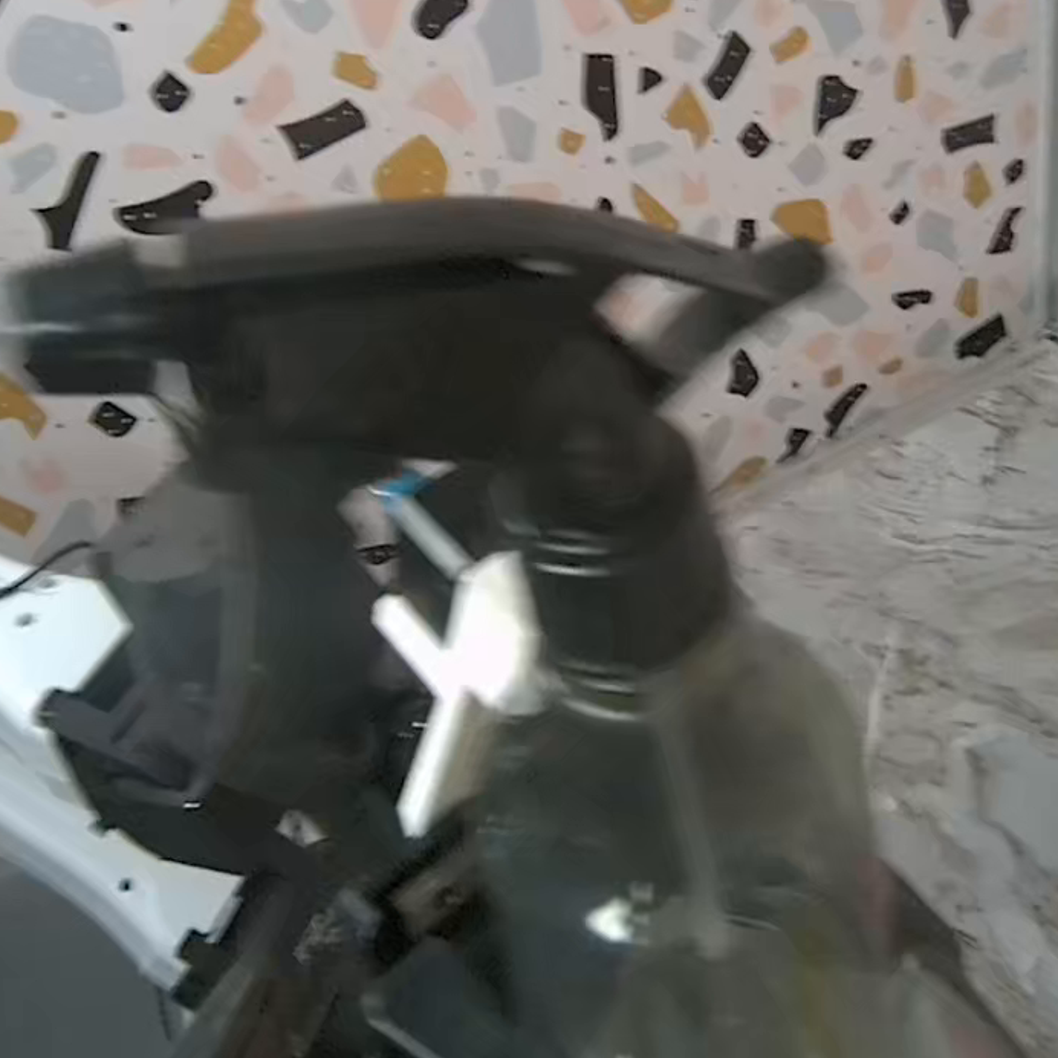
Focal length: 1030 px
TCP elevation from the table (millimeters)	454
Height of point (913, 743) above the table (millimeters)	0
